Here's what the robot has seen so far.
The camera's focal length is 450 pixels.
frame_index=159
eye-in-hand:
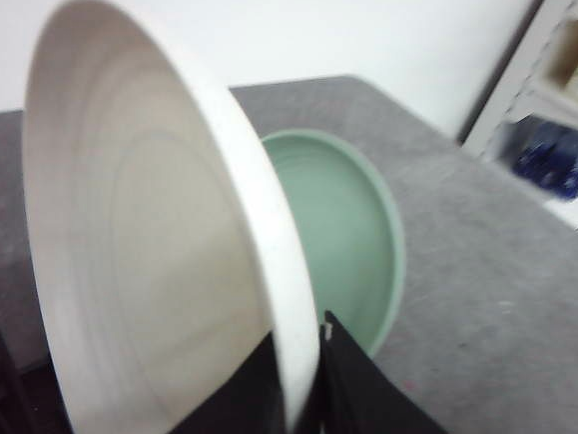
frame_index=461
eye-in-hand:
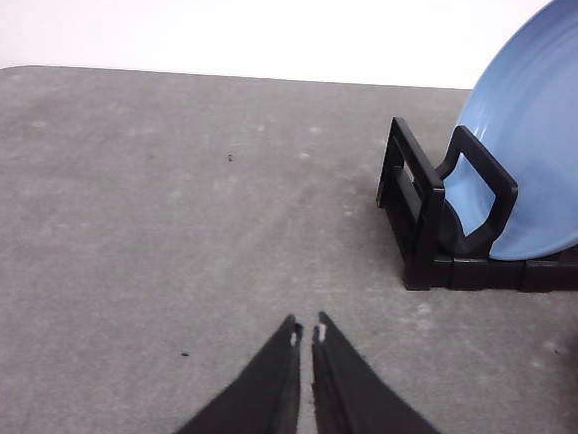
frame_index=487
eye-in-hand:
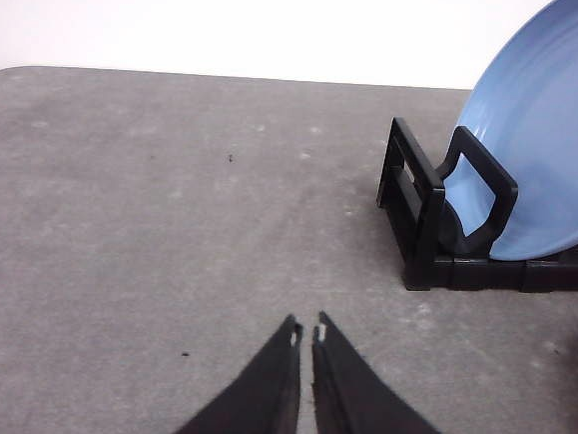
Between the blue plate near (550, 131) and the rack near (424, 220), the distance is 13 centimeters.
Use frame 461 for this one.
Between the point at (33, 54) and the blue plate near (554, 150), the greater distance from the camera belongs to the point at (33, 54).
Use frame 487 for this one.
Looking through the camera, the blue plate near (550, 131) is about 33 centimeters away.
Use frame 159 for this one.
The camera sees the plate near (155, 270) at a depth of 18 centimeters.
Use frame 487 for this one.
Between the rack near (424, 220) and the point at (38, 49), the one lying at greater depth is the point at (38, 49).
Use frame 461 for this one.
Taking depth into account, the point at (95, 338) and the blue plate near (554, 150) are 32 centimeters apart.
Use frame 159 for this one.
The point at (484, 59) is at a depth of 125 centimeters.
